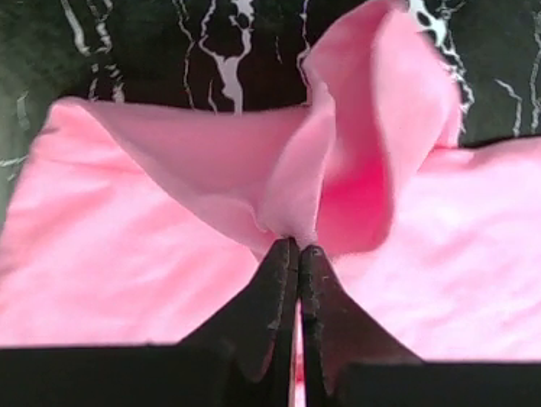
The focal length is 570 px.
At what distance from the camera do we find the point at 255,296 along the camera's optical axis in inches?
4.00

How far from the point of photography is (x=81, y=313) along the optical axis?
28.4 cm

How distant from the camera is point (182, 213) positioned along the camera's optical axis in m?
0.28

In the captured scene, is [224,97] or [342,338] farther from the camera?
[224,97]

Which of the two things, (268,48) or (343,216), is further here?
(268,48)

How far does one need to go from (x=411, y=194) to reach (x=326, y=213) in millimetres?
110

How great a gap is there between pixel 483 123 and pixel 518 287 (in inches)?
4.52

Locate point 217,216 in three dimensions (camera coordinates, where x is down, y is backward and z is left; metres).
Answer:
(0.004, -0.186, 0.017)

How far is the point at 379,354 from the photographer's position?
34 millimetres

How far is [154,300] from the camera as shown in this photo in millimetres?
292

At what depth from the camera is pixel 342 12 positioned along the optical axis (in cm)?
26.7

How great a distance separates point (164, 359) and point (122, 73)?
0.23 meters

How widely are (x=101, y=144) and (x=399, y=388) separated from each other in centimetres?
24.1

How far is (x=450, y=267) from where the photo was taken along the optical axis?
0.33 metres

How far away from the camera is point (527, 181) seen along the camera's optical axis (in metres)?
0.32

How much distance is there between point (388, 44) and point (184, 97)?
0.10 metres

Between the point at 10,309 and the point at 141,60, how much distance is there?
0.13 meters

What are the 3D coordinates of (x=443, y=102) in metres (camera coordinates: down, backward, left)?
(-0.046, -0.250, -0.079)

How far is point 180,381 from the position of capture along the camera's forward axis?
0.03 metres

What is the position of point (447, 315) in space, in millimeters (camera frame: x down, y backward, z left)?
(69, -345, -110)

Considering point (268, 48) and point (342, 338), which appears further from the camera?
point (268, 48)

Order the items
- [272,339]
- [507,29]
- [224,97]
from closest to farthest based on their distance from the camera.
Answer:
[272,339]
[224,97]
[507,29]

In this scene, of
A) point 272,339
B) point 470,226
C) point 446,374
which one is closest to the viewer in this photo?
point 446,374
